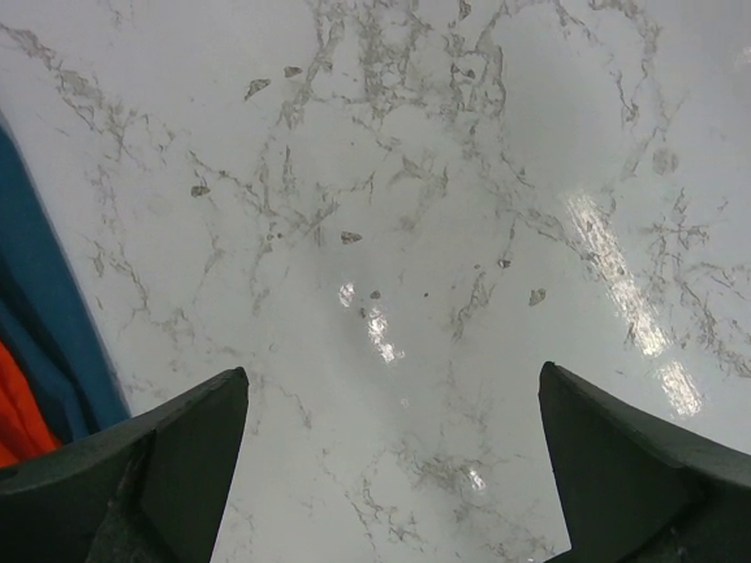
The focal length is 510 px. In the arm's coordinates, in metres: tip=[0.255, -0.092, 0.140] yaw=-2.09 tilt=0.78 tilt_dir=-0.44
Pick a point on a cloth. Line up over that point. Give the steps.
Cloth: pixel (17, 254)
Going straight down, the gripper lands at: (413, 323)
Gap right in the image ≈ -0.217 m
Gap up in the image ≈ 0.039 m
Image right, in the arm's axes = (cos(yaw), sin(yaw)) = (cos(-2.09), sin(-2.09)) = (-0.496, -0.868)
Image up, in the arm's axes = (-sin(yaw), cos(yaw)) = (0.868, -0.496)
Move = gap right × image right + gap up × image up = -0.217 × (-0.496, -0.868) + 0.039 × (0.868, -0.496) = (0.141, 0.169) m
Target = tip + move = (0.255, -0.092) + (0.141, 0.169) = (0.396, 0.077) m
Distance to move = √(0.141² + 0.169²) = 0.220 m
Lined up before the move (within 0.02 m)? 0.220 ≥ 0.02, so no
